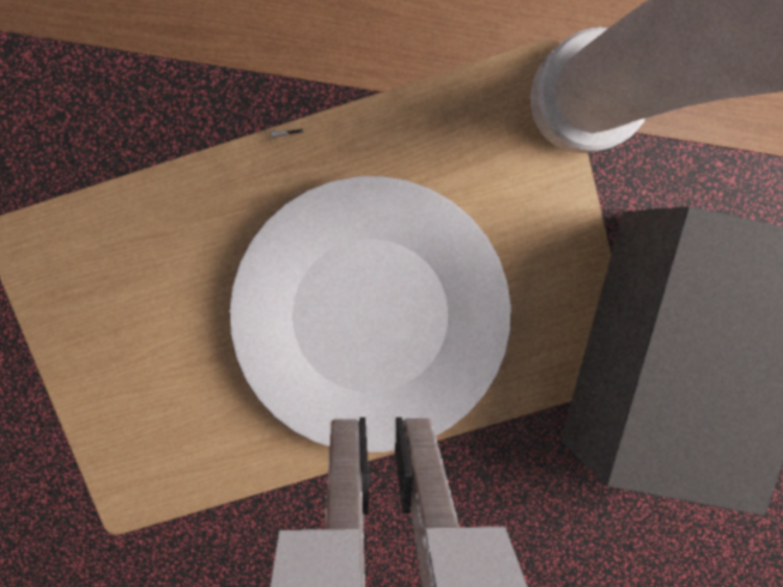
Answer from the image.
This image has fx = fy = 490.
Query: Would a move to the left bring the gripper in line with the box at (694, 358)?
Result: Nope
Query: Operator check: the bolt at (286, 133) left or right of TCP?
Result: The answer is left.
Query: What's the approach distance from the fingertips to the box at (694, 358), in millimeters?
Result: Around 161mm forward.
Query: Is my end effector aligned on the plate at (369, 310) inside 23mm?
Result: Nope
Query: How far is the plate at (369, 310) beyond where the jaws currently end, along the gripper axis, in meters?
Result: 0.24m ahead.
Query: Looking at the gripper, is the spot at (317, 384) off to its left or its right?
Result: From what I can see, left.
